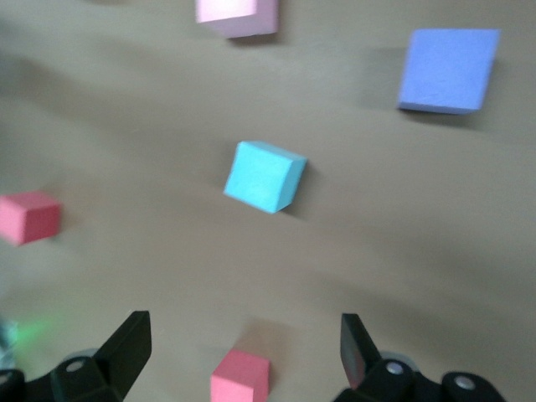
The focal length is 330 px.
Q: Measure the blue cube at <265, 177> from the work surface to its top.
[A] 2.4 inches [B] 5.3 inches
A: A
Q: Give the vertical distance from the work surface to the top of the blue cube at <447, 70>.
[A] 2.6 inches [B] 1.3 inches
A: A
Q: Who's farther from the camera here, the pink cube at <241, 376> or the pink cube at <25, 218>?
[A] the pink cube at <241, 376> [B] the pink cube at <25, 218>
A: B
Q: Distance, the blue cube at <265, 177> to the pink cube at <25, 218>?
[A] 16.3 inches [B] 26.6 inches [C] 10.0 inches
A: A
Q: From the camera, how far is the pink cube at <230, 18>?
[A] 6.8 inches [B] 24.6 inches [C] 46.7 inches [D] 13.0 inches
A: D
